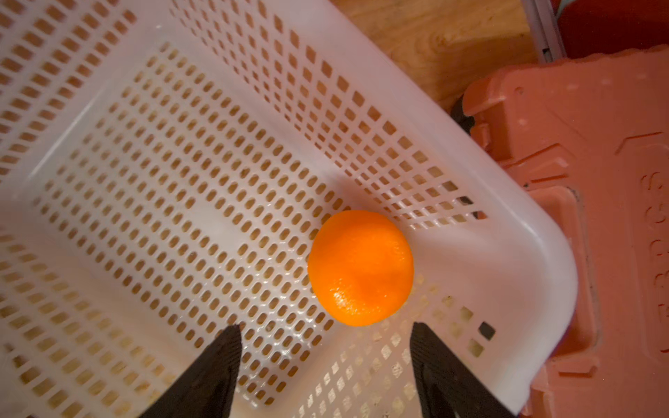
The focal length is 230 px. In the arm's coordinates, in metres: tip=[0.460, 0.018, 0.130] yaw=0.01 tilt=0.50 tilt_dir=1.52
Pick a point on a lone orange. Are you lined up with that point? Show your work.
Lone orange: at (359, 267)
Going straight down, the gripper lands at: (325, 287)
Error right in the image ≈ 0.023 m
Error up in the image ≈ 0.013 m
Image right, in the arm's axes = (cos(yaw), sin(yaw)) = (cos(0.01), sin(0.01)) = (1.000, 0.010)
Image up, in the arm's axes = (-sin(yaw), cos(yaw)) = (-0.010, 1.000)
Move = error right × image right + error up × image up = 0.023 × (1.000, 0.010) + 0.013 × (-0.010, 1.000) = (0.023, 0.013) m
New position = tip + move = (0.460, 0.018) + (0.023, 0.013) = (0.483, 0.031) m
Distance to move = √(0.023² + 0.013²) = 0.026 m
Lined up (within 0.02 m)? 0.026 ≥ 0.02, so no
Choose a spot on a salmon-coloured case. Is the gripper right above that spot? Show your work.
Salmon-coloured case: at (596, 182)
Going straight down, the gripper lands at: (325, 287)
Error right in the image ≈ 0.190 m
Error up in the image ≈ 0.069 m
Image right, in the arm's axes = (cos(yaw), sin(yaw)) = (cos(0.01), sin(0.01)) = (1.000, 0.010)
Image up, in the arm's axes = (-sin(yaw), cos(yaw)) = (-0.010, 1.000)
Move = error right × image right + error up × image up = 0.190 × (1.000, 0.010) + 0.069 × (-0.010, 1.000) = (0.189, 0.071) m
New position = tip + move = (0.460, 0.018) + (0.189, 0.071) = (0.649, 0.089) m
Distance to move = √(0.189² + 0.071²) = 0.202 m
Lined up (within 0.02 m)? 0.202 ≥ 0.02, so no
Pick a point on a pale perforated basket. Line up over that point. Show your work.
Pale perforated basket: at (525, 232)
Going straight down, the gripper lands at: (325, 287)
Error right in the image ≈ 0.093 m
Error up in the image ≈ 0.039 m
Image right, in the arm's axes = (cos(yaw), sin(yaw)) = (cos(0.01), sin(0.01)) = (1.000, 0.010)
Image up, in the arm's axes = (-sin(yaw), cos(yaw)) = (-0.010, 1.000)
Move = error right × image right + error up × image up = 0.093 × (1.000, 0.010) + 0.039 × (-0.010, 1.000) = (0.093, 0.040) m
New position = tip + move = (0.460, 0.018) + (0.093, 0.040) = (0.553, 0.058) m
Distance to move = √(0.093² + 0.040²) = 0.101 m
Lined up before the move (within 0.02 m)? 0.101 ≥ 0.02, so no
